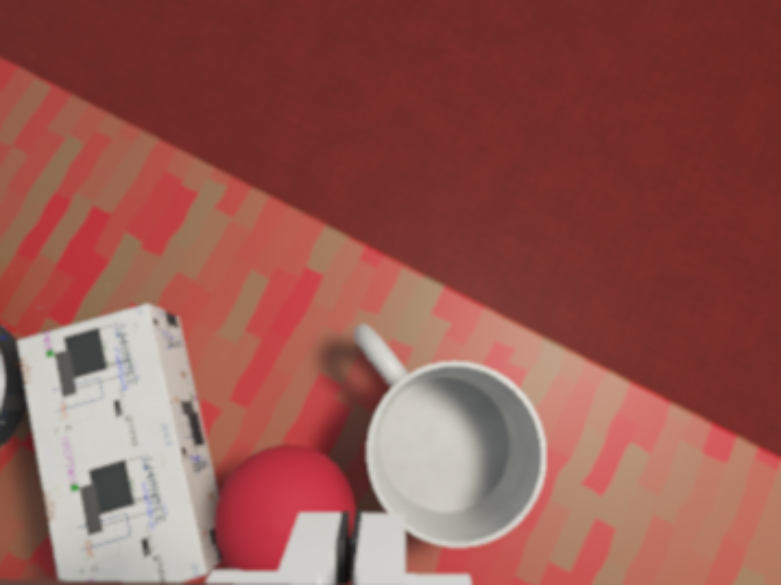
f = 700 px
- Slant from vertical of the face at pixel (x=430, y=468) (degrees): 90 degrees
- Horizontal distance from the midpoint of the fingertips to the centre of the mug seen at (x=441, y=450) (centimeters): 3.9 cm
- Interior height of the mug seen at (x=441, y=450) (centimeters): 6.6 cm
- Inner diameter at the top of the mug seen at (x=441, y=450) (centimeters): 7.4 cm
